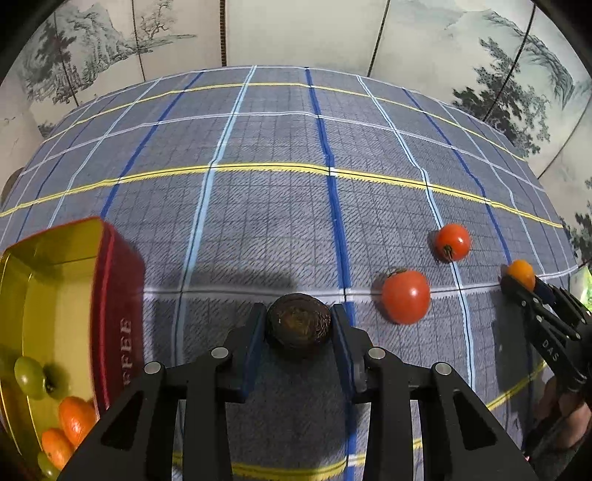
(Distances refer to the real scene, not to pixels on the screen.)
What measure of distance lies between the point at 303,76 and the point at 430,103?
10.86 inches

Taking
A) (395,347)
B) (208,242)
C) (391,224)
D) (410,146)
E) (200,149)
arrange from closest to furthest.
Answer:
1. (395,347)
2. (208,242)
3. (391,224)
4. (200,149)
5. (410,146)

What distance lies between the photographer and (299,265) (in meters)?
0.146

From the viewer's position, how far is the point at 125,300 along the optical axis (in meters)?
0.101

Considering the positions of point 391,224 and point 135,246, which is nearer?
point 135,246

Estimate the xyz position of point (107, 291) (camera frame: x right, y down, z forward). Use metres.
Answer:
(-0.096, 0.021, 0.085)

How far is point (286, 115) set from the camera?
0.765 ft

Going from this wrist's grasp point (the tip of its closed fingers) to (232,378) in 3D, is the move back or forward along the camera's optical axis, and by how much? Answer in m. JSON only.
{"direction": "back", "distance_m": 0.066}

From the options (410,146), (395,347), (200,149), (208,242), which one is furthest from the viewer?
(410,146)

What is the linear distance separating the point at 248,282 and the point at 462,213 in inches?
8.59

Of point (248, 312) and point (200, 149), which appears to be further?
point (200, 149)

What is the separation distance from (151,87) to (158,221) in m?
0.373

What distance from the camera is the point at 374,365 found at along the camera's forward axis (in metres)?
0.068

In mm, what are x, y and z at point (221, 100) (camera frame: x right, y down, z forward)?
(-103, -204, 248)

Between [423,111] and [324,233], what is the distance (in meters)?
0.354

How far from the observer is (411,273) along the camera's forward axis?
0.121 meters

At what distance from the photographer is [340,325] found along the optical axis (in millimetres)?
95

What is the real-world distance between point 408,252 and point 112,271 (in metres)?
0.196

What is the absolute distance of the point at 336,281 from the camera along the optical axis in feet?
0.468

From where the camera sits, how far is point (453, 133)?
29.0cm

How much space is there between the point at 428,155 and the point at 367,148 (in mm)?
90

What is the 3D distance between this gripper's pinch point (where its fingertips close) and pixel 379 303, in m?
0.055

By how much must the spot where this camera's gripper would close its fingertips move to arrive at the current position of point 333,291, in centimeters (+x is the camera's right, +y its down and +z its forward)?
(2.3, -0.9, 0.9)

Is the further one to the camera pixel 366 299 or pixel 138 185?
pixel 138 185

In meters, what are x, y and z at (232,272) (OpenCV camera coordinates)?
(-0.040, 0.014, 0.138)

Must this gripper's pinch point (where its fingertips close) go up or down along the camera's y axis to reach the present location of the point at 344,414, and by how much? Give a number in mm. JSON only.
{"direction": "down", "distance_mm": 60}

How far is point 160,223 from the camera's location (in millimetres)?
151
